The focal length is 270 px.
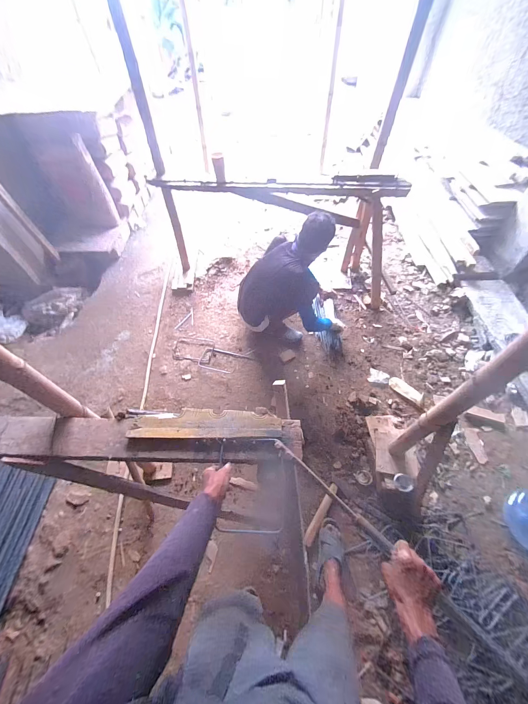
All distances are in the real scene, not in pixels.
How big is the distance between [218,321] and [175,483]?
44.54 inches

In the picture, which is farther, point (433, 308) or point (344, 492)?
point (433, 308)

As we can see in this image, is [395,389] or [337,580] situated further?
[395,389]

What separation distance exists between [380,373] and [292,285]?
0.84 m

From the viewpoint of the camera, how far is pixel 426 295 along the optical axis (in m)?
2.32

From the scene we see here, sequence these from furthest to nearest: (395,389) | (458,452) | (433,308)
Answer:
1. (433,308)
2. (395,389)
3. (458,452)

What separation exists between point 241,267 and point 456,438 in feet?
6.98

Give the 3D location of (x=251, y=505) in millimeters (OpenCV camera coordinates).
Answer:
(-64, 821, 1437)

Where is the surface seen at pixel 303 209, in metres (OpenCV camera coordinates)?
(0.261, -0.939, 1.776)

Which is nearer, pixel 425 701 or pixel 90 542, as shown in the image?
pixel 425 701

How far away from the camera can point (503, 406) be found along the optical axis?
1712mm

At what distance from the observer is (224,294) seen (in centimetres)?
230.8

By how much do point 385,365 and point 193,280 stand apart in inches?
66.34

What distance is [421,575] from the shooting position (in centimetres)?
49.8

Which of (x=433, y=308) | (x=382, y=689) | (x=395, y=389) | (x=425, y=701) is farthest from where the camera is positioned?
(x=433, y=308)

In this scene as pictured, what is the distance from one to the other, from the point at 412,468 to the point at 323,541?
568mm

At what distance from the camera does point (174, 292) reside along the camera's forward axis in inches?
89.91

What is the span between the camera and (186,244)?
2410 mm

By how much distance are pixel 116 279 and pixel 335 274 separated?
1990 mm

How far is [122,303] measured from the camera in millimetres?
2215

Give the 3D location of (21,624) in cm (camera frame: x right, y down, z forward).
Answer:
(-118.9, 133.8, 132.2)

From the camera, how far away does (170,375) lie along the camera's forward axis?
1875mm

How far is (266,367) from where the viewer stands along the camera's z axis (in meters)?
1.84
